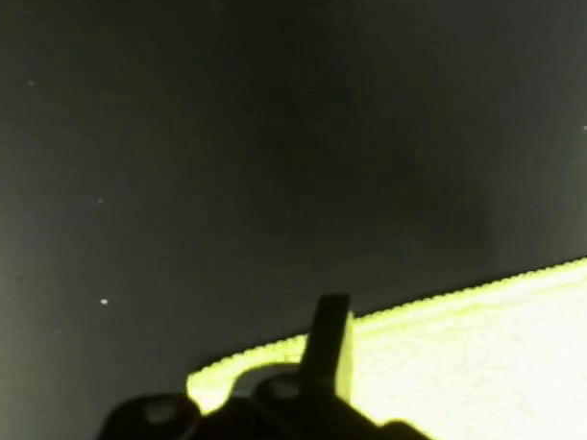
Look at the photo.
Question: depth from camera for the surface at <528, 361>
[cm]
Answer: 21.5 centimeters

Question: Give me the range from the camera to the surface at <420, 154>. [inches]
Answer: 7.9 inches

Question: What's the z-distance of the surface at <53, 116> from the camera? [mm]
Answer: 196 millimeters

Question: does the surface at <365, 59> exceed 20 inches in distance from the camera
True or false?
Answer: false

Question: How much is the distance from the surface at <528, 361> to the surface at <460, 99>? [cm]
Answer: 8.6 centimeters

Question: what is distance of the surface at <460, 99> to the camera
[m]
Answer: 0.197 meters

